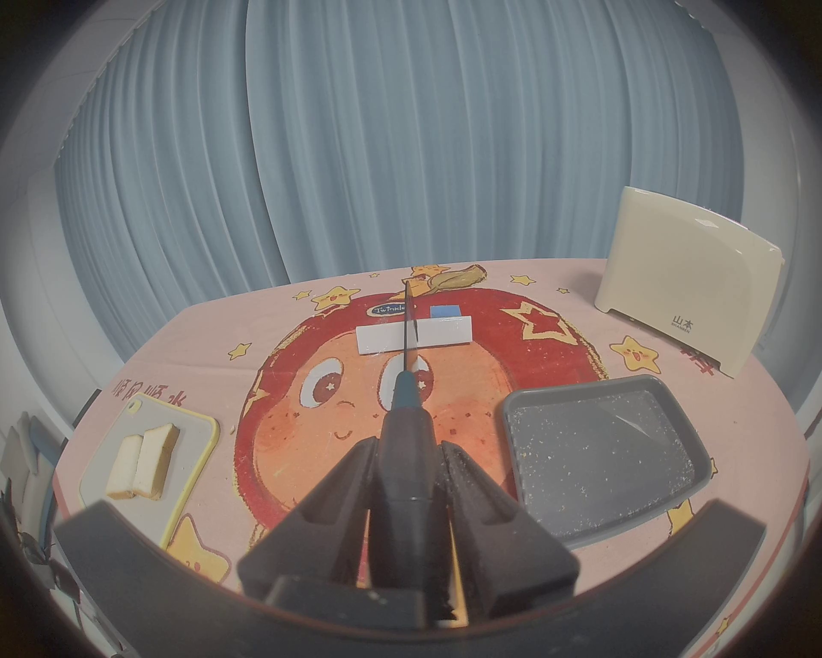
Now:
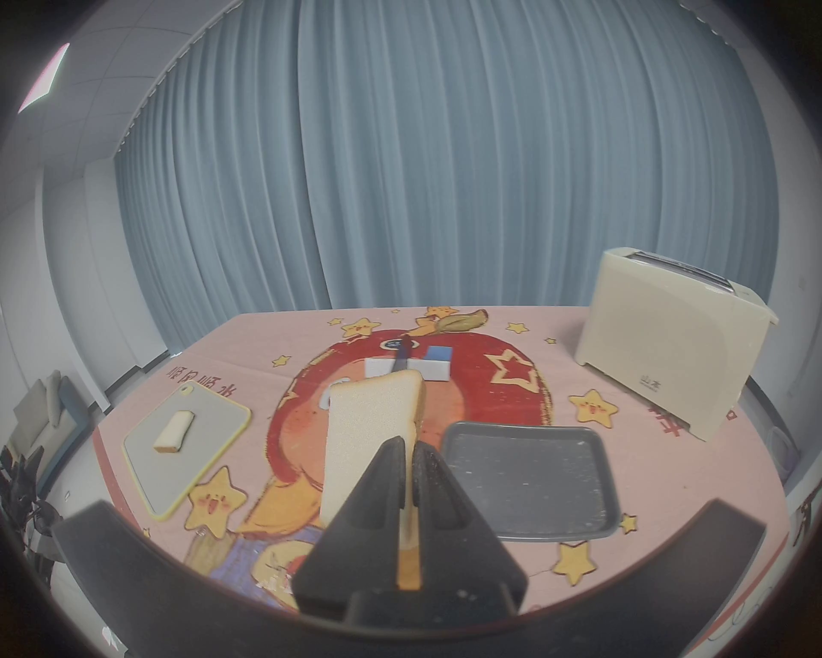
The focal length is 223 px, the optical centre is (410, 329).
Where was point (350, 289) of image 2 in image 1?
[311, 265]
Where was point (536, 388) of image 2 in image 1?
[574, 340]
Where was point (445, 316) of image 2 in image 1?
[436, 274]
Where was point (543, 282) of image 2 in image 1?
[517, 243]
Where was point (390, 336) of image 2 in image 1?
[376, 301]
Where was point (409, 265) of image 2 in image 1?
[375, 233]
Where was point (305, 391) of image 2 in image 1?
[276, 386]
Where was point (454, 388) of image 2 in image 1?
[482, 351]
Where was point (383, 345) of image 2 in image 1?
[370, 312]
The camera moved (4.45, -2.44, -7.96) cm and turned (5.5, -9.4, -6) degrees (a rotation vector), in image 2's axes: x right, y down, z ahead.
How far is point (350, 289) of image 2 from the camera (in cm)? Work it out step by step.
Same point in image 1: (311, 265)
Lens distortion: small
Corrected for the turn = (311, 265) rotated by (-5.5, 9.4, 6) degrees = (359, 283)
Disparity in x = 359 - 350 = 9 px, too small to triangulate
Depth by eye: about 108.9 cm
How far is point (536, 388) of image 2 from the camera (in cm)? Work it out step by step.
Same point in image 1: (574, 340)
Lens distortion: too large to triangulate
Depth by eye: about 24.9 cm
